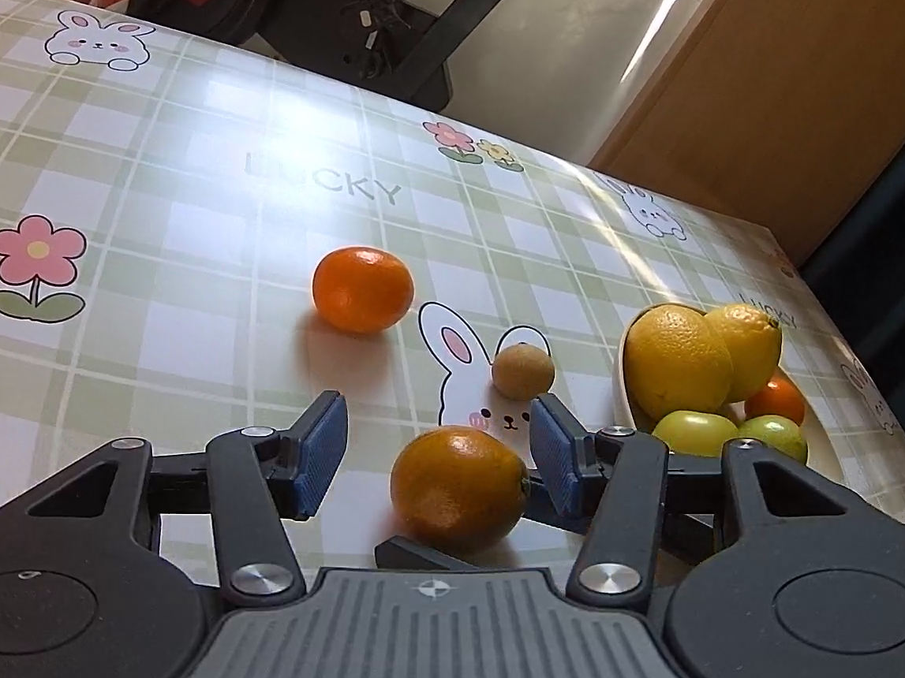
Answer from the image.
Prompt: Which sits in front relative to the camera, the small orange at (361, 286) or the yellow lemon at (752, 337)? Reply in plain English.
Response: Weighing the small orange at (361, 286) against the yellow lemon at (752, 337) for camera distance, the nearer is the small orange.

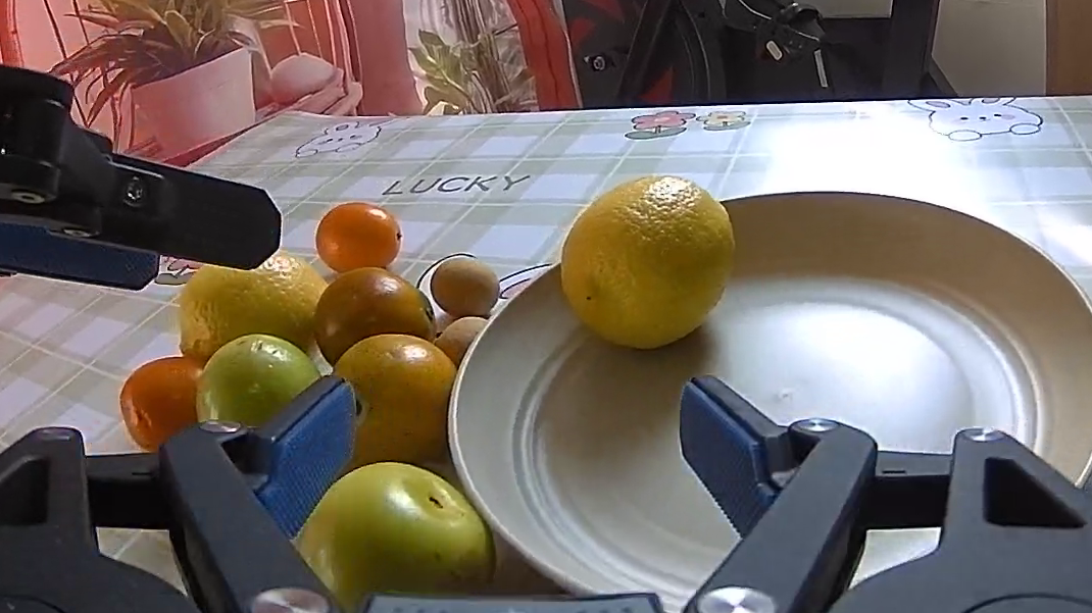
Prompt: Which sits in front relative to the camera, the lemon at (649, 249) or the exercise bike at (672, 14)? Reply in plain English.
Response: Weighing the lemon at (649, 249) against the exercise bike at (672, 14) for camera distance, the nearer is the lemon.

